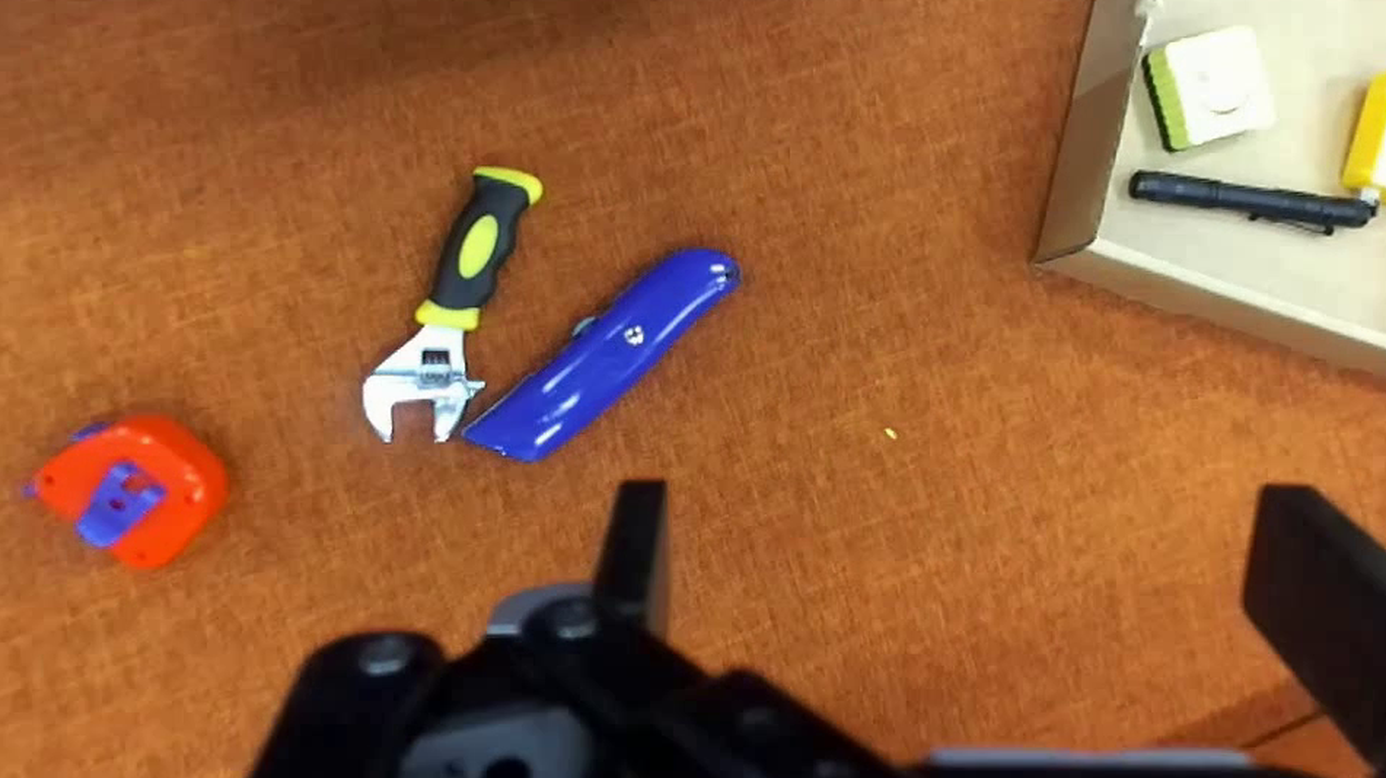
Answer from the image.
Looking from the camera, where would a wedge on the red tape measure stop it from drifting sideways into the white-and-green block at (1216,88), right or left? Answer: Right.
If you traced a finger across the picture starting from its right side, would it hit the black penlight after the red tape measure? Answer: No.
If this picture were rotated 90 degrees clockwise, which of the red tape measure or the white-and-green block at (1216,88) would be further left? Answer: The red tape measure.
